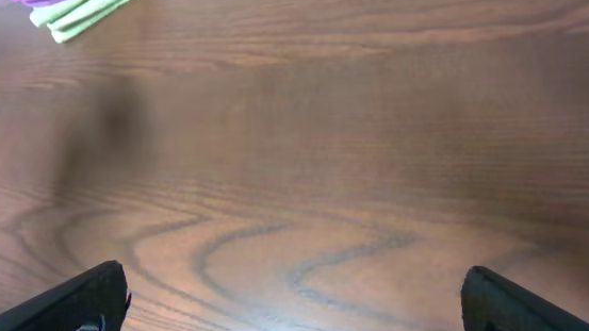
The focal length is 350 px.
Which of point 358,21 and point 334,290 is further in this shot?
point 358,21

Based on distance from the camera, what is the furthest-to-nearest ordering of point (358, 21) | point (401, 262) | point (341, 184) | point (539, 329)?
point (358, 21) → point (341, 184) → point (401, 262) → point (539, 329)

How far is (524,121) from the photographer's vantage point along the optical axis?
0.889 ft

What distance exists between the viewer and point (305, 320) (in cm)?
27.4

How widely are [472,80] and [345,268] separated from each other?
0.194 metres

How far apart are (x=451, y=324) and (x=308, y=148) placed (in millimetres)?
183

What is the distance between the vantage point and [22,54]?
60.6 centimetres

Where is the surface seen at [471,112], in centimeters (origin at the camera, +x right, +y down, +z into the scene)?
(14.8, -4.4, 28.9)

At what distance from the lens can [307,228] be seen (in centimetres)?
30.2

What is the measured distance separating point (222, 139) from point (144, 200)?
0.362ft

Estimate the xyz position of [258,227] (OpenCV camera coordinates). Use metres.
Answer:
(-0.033, 0.057, 0.319)

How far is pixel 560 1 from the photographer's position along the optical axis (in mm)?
296

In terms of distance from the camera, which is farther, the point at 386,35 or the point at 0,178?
the point at 0,178

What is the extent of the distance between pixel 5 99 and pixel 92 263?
39.4 cm

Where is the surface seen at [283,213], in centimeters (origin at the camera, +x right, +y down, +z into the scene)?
(-1.0, 4.4, 31.5)

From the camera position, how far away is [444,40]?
0.322 metres

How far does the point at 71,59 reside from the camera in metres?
0.541

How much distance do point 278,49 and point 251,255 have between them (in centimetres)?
22.9

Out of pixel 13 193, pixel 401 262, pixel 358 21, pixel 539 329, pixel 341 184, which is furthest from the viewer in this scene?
pixel 13 193

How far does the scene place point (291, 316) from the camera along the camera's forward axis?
279 millimetres

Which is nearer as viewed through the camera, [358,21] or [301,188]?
[301,188]

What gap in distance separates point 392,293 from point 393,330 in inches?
1.01

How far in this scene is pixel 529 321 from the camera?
0.070 metres
